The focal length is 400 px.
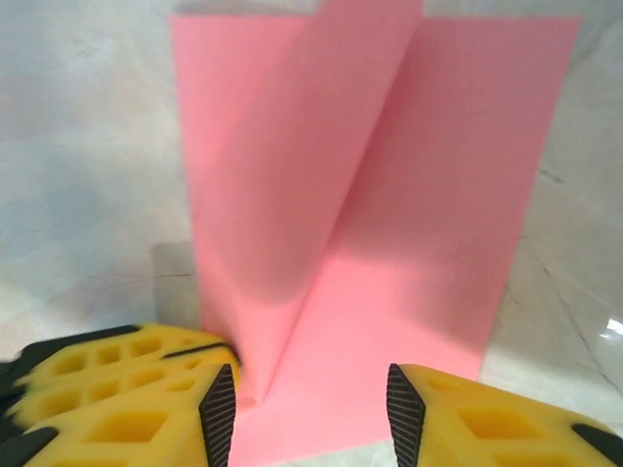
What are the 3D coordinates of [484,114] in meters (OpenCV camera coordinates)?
(0.035, -0.024, 0.081)

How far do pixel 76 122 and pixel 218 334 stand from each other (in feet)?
0.307

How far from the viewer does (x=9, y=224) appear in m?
0.200

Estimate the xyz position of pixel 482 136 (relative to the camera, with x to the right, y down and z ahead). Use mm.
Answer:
(35, -20, 83)

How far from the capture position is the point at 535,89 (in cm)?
7.5

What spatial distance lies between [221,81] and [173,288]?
0.082 metres

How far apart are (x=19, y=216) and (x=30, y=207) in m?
0.014

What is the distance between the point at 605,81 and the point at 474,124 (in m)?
0.022

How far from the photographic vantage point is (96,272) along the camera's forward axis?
0.578 ft

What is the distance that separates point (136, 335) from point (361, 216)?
0.314 feet

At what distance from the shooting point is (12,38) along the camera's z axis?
0.143 metres

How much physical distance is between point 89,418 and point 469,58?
0.095 meters

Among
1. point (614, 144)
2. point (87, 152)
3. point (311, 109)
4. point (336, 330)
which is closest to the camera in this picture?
point (614, 144)

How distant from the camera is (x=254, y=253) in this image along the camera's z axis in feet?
0.412

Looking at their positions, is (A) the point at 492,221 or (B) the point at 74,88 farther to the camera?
(B) the point at 74,88

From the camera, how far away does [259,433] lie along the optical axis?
161mm

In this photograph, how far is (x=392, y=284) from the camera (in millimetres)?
106

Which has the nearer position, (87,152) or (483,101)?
(483,101)

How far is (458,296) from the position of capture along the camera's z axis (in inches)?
3.88

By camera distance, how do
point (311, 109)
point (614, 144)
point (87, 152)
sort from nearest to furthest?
point (614, 144) → point (311, 109) → point (87, 152)

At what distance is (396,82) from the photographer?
8.7cm

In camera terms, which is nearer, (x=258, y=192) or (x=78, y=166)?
(x=258, y=192)

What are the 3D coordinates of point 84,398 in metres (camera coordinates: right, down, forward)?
(-0.066, 0.048, 0.115)
